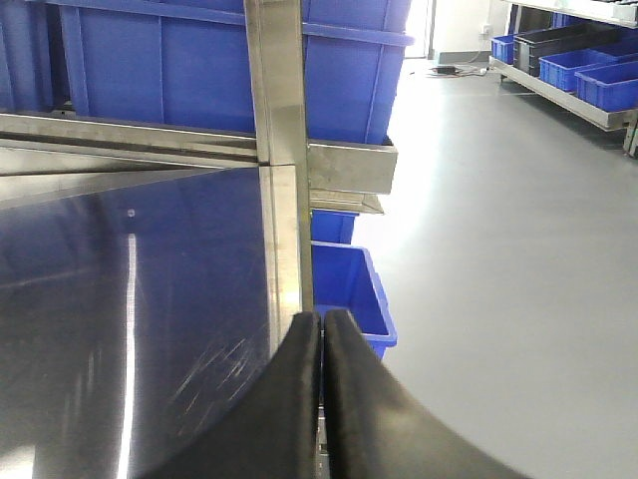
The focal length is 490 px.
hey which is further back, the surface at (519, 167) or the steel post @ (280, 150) surface at (519, 167)
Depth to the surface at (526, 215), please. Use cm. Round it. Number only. 216
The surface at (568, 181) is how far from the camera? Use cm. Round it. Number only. 247
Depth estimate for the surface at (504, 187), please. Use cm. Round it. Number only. 243
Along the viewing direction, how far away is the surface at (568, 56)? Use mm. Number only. 3460
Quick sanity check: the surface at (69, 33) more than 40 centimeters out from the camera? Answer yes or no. Yes
